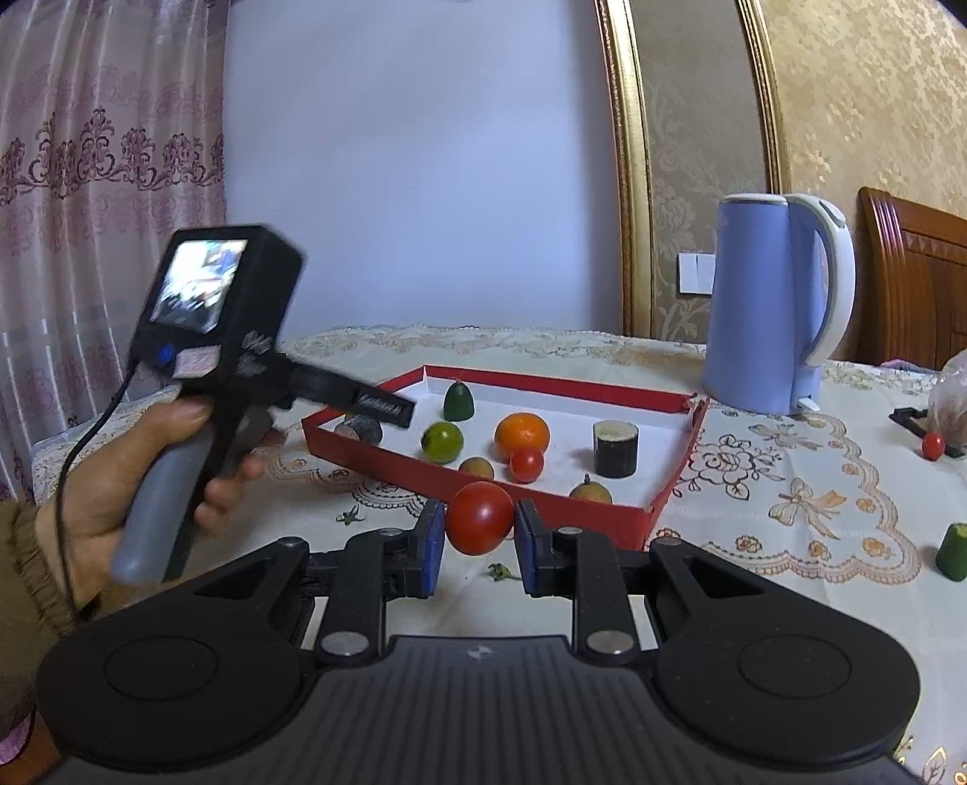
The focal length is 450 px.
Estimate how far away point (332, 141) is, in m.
1.11
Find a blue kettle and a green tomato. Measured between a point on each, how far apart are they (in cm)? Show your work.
Blue kettle: at (776, 301), depth ≈ 37.6 cm
Green tomato: at (442, 442), depth ≈ 34.5 cm
Gap in the image plane ≈ 35.3 cm
Depth gap = 37.6 - 34.5 = 3.1 cm
Total distance = √(gap in the image plane² + depth gap²) = √(35.3² + 3.1²) = 35.4 cm
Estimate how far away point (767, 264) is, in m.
0.37
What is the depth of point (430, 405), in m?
0.51
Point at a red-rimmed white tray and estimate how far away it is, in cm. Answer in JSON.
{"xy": [561, 386], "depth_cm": 44.7}
